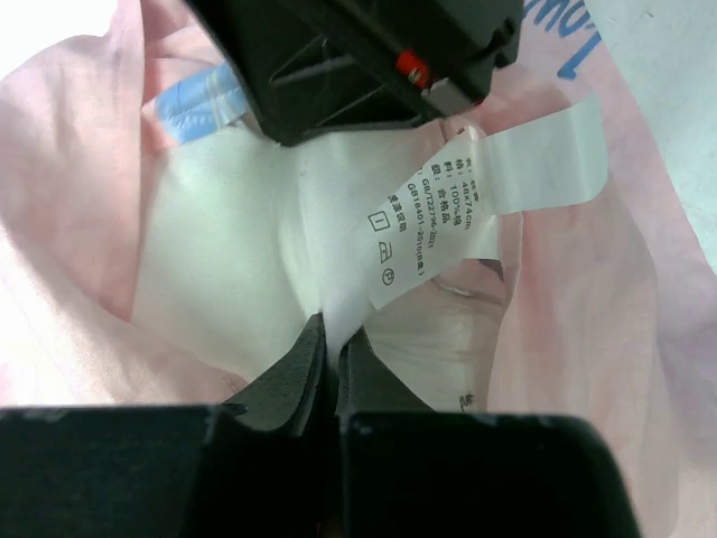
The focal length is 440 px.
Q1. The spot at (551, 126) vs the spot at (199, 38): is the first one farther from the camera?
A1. nope

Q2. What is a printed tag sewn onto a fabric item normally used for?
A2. Giving material and care information.

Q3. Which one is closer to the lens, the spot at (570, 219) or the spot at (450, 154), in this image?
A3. Pretty sure it's the spot at (450, 154).

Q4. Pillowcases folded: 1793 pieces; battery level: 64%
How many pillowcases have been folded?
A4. 1793 pieces

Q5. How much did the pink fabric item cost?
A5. Can't tell from the photo.

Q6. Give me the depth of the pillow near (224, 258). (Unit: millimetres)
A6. 176 mm, roughly.

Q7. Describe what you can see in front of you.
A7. Dark gripper fingers are pinching white fabric at the bottom of the view. Around it is loose pale pink fabric, with a white tag printed with Chinese text and care symbols, and some blue lettering near the top. A black device with a small red part hangs into view from above.

